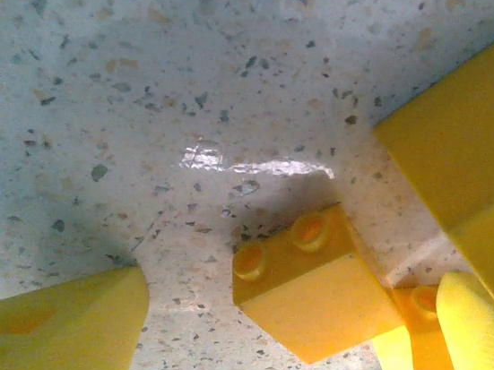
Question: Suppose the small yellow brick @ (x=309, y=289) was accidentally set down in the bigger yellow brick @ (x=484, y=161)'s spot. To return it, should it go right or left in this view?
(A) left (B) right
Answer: (A)

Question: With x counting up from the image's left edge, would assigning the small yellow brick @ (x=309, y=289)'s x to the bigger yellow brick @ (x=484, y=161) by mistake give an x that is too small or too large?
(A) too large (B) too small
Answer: (B)

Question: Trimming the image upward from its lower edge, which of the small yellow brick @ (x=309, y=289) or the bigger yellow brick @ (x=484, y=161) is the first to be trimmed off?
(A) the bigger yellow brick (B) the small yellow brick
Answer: (B)

